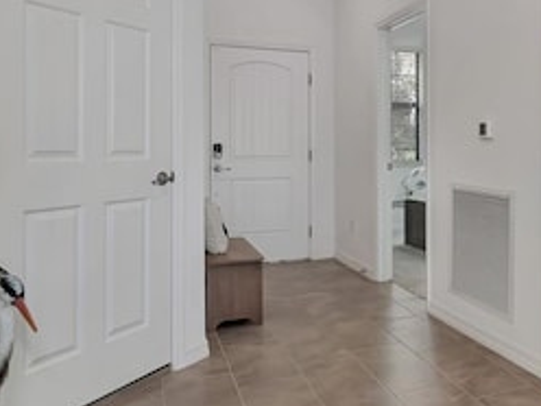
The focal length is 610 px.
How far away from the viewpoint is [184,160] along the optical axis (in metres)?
3.26

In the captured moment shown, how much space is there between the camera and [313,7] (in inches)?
216

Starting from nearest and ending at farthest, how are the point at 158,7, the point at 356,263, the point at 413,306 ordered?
1. the point at 158,7
2. the point at 413,306
3. the point at 356,263

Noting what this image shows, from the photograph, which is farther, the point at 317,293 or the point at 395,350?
the point at 317,293

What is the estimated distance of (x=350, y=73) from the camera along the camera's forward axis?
520 cm

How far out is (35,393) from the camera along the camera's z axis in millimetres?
2713

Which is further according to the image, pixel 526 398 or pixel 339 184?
pixel 339 184

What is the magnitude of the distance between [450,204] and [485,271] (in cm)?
52

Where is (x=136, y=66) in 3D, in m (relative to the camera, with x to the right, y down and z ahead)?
(-0.57, -0.63, 2.97)

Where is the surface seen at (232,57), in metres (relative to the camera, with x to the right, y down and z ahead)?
(-0.29, -1.27, 5.42)

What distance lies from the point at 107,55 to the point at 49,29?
280mm

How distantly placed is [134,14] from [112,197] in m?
0.83

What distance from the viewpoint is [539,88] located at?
103 inches

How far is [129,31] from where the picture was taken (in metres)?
2.93

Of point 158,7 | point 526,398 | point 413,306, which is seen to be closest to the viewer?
point 526,398

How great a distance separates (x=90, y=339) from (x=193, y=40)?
1.46 m

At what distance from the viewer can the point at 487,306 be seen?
3194 mm

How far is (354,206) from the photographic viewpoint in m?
5.25

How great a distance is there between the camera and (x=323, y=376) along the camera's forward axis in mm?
3014

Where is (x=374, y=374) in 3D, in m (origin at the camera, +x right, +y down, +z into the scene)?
(0.51, 0.81, 2.97)

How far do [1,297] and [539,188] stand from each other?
2111 mm

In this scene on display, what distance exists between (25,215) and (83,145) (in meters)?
0.36

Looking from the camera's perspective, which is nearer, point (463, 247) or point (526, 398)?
point (526, 398)
